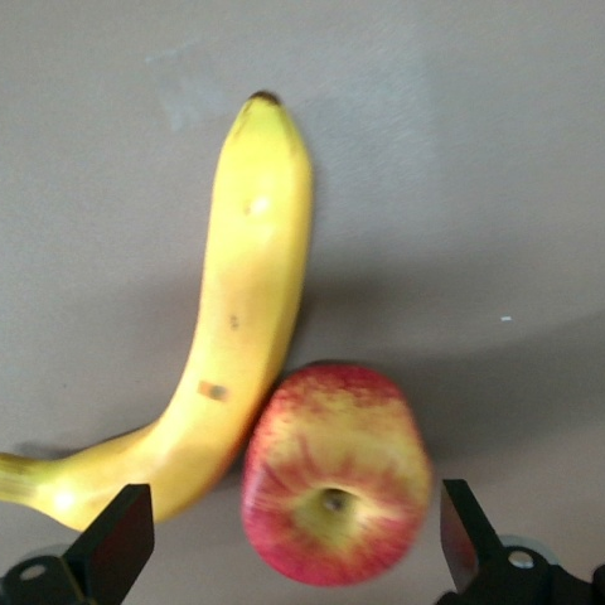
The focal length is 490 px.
Q: Sweeping a sheet leftward across the whole view, which ends up covered first: the banana seen at (226, 340) or the apple seen at (335, 473)?
A: the apple
Q: Turn the picture a full 360 degrees. Is the banana seen at (226, 340) now to the left or right of the apple seen at (335, 473)?
A: left
